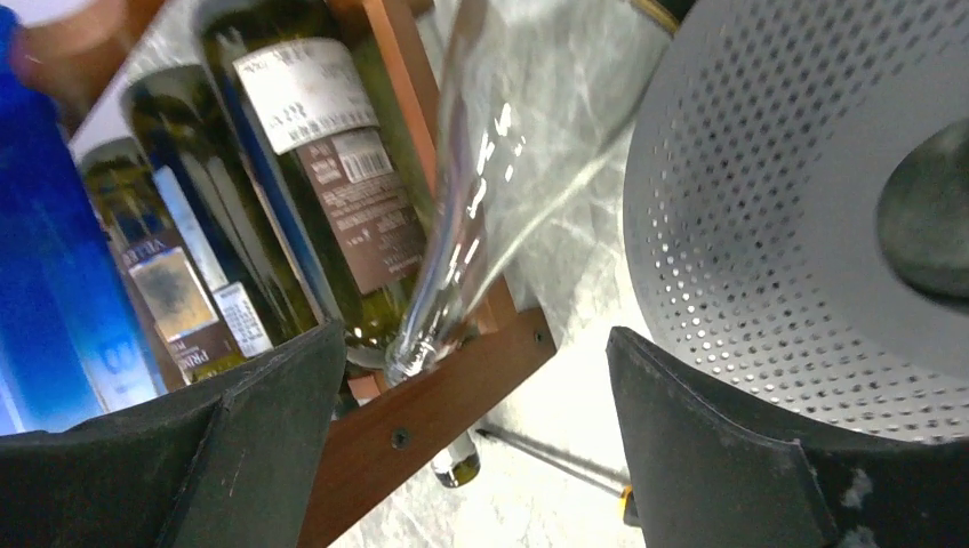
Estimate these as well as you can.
> what's the side-to-side gap from the fingers to the blue bottle at (79, 370)
left: 7.9 inches
> Measured only along the gripper's pointing direction, how far away from the fingertips is the blue bottle at (79, 370)?
1.4 inches
> how far forward must the claw go to be level with the dark green labelled bottle at (283, 74)
5.7 inches
